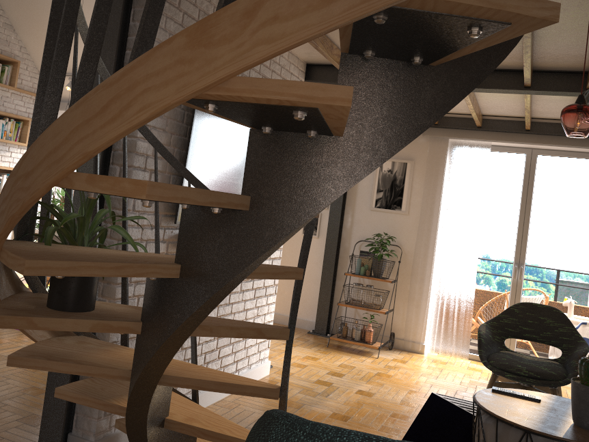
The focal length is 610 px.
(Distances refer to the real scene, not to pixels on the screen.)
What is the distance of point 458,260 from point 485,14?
5321 mm

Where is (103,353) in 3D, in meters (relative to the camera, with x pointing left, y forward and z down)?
(0.75, 2.40, 0.52)

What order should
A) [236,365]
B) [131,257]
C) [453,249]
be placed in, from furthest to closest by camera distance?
[453,249]
[236,365]
[131,257]

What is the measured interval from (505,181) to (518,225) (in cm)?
48

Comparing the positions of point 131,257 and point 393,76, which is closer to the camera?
point 393,76

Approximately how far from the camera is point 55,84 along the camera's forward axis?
63.2 inches

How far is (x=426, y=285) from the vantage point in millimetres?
6343

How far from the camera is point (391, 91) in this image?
63.8 inches

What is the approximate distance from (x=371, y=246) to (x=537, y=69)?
2577 mm

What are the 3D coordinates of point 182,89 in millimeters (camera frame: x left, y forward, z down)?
(226, 1197, -265)

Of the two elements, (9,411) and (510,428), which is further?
(9,411)

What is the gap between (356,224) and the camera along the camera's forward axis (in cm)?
670

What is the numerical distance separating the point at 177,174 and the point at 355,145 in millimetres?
1830

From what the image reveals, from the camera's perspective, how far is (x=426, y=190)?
21.0ft

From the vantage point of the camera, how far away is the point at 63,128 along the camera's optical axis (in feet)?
4.45

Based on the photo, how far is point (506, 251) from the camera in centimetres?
637

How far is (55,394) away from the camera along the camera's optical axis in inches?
103

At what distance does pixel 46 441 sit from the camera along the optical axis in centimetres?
287

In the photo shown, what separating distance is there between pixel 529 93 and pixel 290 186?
10.7ft

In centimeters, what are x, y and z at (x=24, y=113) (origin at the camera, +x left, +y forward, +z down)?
(355, 775, -141)

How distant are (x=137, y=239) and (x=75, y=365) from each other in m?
0.90

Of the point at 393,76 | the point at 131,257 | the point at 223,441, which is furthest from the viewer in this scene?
the point at 223,441
